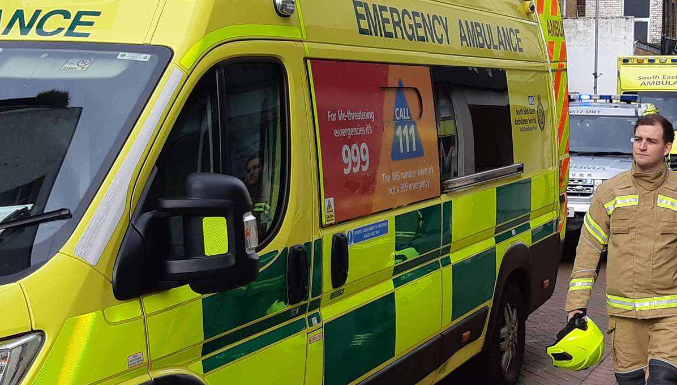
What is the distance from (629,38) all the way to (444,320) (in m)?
39.2

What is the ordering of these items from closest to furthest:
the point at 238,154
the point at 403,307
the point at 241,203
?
1. the point at 241,203
2. the point at 238,154
3. the point at 403,307

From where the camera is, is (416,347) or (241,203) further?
(416,347)

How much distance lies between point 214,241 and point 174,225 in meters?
0.14

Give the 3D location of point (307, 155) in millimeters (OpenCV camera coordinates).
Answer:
(-129, -153, 4455)

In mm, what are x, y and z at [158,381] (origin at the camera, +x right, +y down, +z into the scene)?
(-571, 599, 3414)

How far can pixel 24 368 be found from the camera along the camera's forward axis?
2926mm

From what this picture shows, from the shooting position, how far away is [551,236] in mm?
8002

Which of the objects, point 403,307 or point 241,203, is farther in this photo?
point 403,307

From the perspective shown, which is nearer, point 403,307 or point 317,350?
point 317,350

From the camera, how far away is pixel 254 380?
397 centimetres

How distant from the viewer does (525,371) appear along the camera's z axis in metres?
8.22

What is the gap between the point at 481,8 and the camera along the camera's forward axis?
6.88 m

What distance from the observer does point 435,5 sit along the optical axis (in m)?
6.08

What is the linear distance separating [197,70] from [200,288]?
781mm

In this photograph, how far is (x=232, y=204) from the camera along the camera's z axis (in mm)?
3244

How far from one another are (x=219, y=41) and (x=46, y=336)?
4.37 feet

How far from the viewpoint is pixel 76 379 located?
3.07 metres

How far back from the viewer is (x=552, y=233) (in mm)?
8057

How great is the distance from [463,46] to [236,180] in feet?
11.0

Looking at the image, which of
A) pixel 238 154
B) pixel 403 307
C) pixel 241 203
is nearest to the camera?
pixel 241 203

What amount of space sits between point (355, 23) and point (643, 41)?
2028 inches

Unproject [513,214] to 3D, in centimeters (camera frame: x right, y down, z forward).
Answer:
(116, 15, 710)
